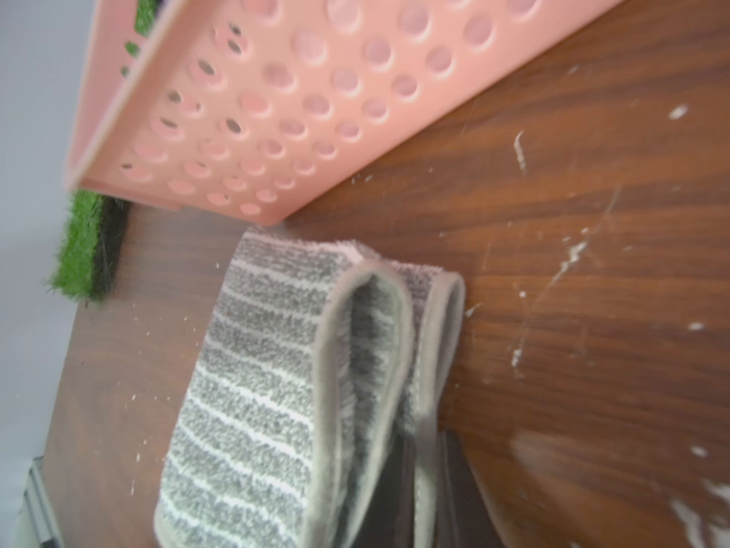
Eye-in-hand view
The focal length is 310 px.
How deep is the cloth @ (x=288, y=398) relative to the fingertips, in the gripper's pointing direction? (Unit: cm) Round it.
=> Roughly 2 cm ahead of the tips.
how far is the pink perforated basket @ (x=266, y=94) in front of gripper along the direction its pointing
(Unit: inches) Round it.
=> Still 2 in.
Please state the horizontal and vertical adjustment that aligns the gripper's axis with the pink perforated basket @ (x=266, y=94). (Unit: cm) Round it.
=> The in-plane displacement from the gripper axis to the pink perforated basket @ (x=266, y=94) amounts to 5 cm left and 9 cm up.
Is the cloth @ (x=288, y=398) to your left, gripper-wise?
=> yes
